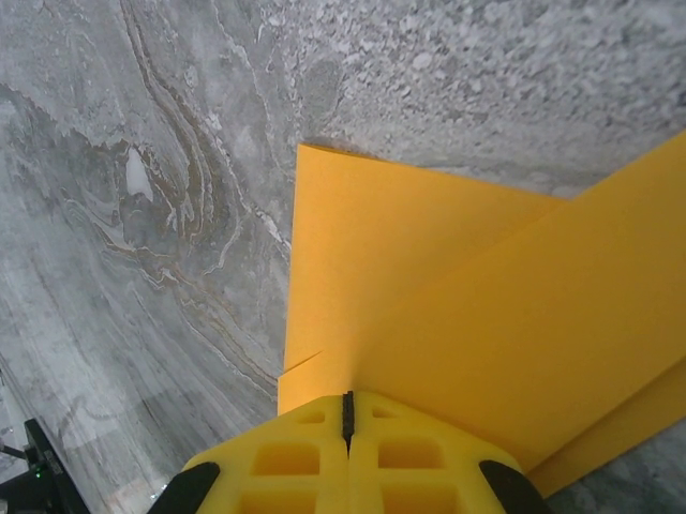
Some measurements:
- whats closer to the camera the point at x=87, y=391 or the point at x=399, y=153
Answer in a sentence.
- That would be the point at x=399, y=153.
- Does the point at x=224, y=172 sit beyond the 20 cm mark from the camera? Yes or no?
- No.
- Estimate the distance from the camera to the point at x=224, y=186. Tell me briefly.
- About 11.4 cm.
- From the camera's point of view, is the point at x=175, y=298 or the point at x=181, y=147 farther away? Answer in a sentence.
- The point at x=175, y=298, it's more distant.
